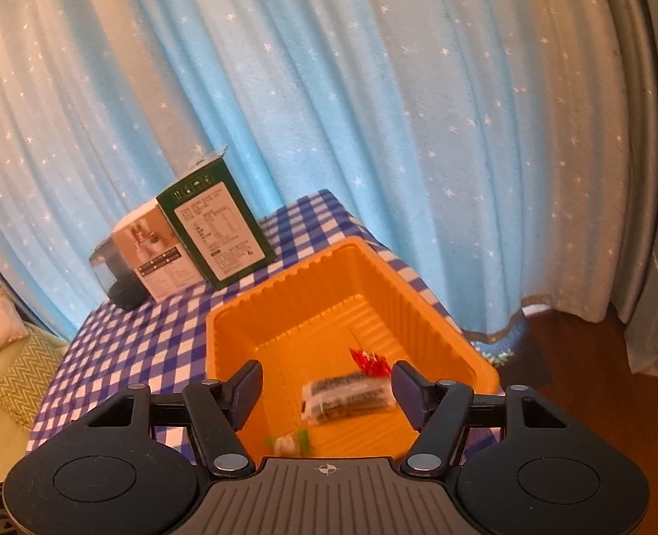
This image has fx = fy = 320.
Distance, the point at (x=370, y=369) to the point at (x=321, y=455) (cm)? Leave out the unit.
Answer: 8.8
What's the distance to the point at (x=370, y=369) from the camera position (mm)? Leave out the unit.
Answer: 268
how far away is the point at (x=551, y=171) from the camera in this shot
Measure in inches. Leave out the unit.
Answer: 30.4
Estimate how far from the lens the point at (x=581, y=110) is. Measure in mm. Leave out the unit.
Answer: 611
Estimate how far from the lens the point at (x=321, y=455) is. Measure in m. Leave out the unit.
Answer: 0.251
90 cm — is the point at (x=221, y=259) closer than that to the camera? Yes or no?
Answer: Yes.
